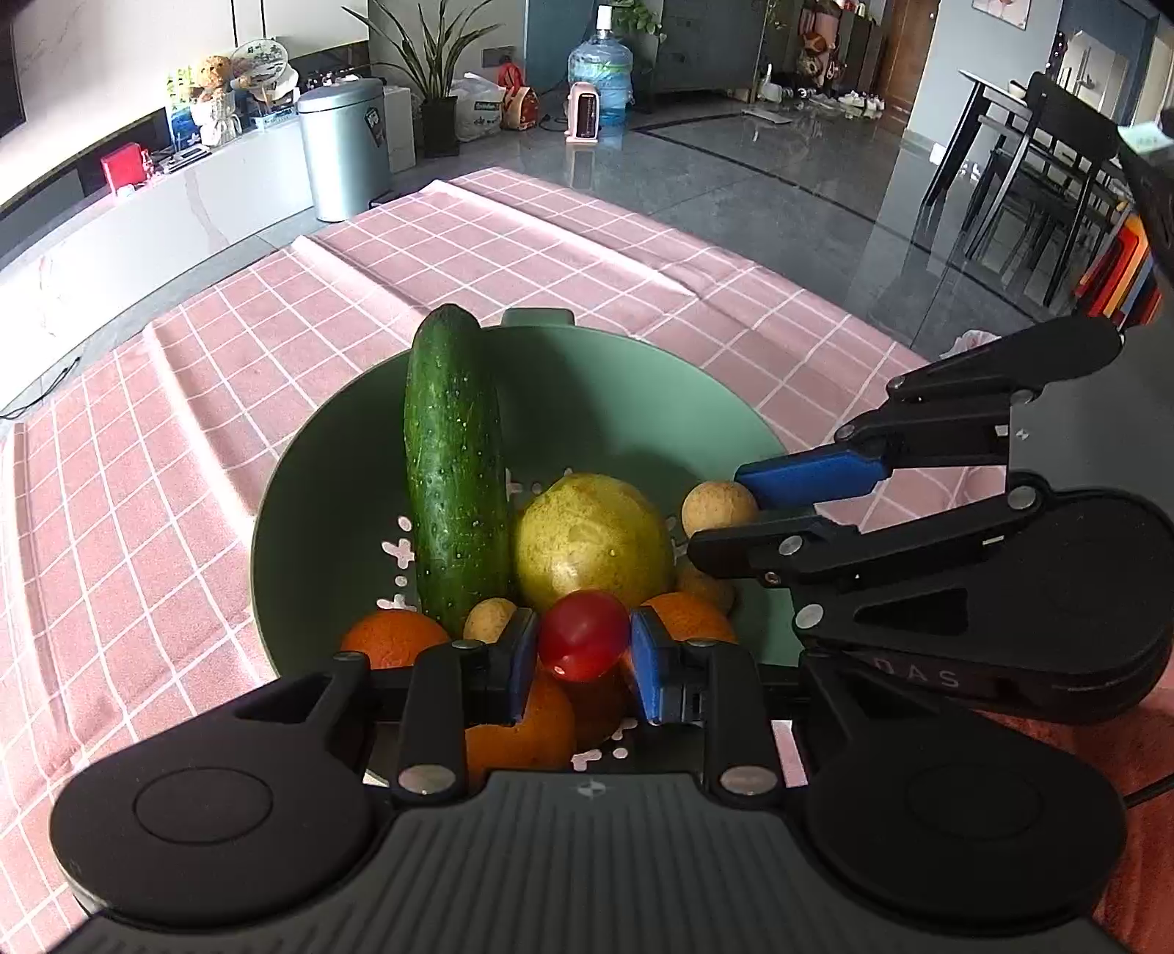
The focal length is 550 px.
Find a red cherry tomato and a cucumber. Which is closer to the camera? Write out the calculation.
Red cherry tomato: at (585, 630), depth ≈ 14.5 cm
Cucumber: at (450, 395), depth ≈ 19.3 cm
Comparison: 14.5 < 19.3
Closer to the camera: red cherry tomato
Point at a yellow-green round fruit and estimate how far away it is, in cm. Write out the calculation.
Position in the image: (593, 531)
Opposite edges: (515, 544), (669, 538)
Apparent span = √((669 − 515)² + (544 − 538)²) = 154 px
Real span ≈ 5.9 cm
Distance from the camera = focal length × real span ÷ apparent span = 550 × 5.9 ÷ 154 = 21.1 cm
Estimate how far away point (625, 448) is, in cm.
26.1
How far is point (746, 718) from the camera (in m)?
0.073
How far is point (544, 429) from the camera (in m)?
0.263
